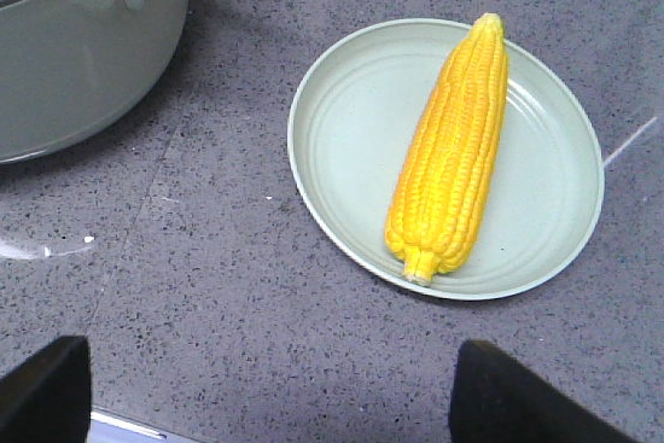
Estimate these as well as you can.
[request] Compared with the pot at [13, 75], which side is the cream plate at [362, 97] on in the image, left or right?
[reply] right
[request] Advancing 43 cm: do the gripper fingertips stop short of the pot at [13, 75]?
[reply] No
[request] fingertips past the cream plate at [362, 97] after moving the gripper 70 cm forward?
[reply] Yes
